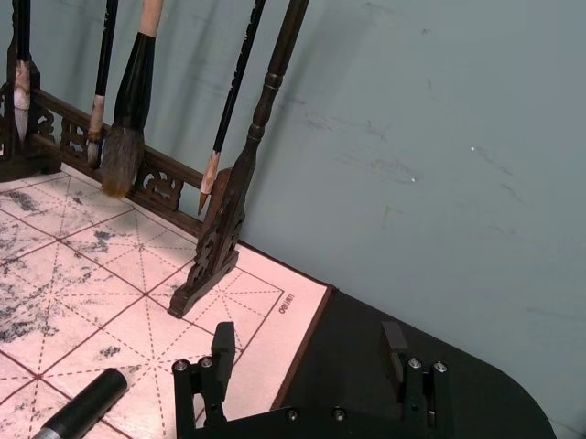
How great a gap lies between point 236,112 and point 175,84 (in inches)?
3.22

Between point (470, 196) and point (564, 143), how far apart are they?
0.302ft

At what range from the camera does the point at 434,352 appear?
38.3cm

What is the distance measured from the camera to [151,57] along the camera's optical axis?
27.9cm

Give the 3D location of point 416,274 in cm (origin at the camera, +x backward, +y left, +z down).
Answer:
(-41.2, -14.4, 6.3)

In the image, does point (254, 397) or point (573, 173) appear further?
point (573, 173)

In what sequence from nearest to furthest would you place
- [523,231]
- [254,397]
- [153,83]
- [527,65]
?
[254,397]
[527,65]
[523,231]
[153,83]

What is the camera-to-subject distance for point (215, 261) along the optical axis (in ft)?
1.064

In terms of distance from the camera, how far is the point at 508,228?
1.211 feet

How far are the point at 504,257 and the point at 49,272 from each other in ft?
1.430

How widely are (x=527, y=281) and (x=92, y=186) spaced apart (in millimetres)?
507

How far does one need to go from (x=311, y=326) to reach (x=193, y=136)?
10.23 inches

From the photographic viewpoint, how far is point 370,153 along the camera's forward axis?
0.383 meters

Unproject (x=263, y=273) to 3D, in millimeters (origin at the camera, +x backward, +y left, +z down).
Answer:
(-405, 31, 60)

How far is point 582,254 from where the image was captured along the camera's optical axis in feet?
1.175

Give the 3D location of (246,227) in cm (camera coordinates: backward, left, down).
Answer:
(-45.3, 5.5, 1.0)

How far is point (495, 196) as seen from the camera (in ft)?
1.188

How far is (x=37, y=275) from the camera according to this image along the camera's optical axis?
292mm

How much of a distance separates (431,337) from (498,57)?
0.969ft

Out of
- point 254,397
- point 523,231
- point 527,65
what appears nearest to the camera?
point 254,397

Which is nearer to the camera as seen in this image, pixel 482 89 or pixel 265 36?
pixel 482 89

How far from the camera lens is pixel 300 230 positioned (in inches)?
17.06

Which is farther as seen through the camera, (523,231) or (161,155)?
(523,231)
